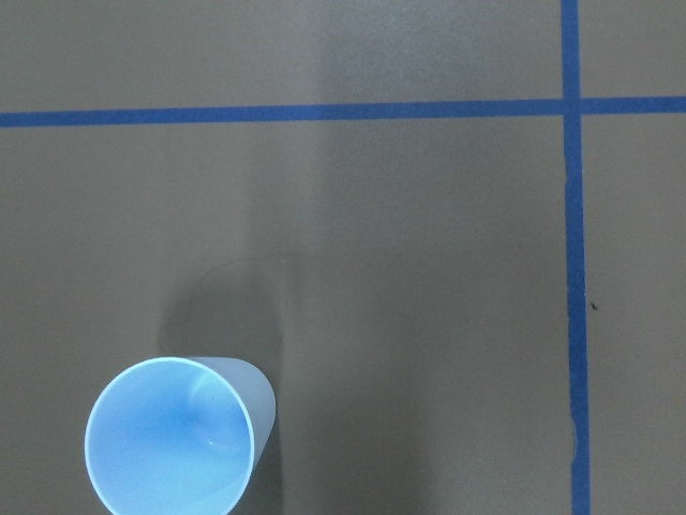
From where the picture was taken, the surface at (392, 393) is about 11.4 inches away.
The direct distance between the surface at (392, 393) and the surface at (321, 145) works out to 6.1 inches.
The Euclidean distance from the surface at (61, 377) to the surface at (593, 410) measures 12.6 inches.
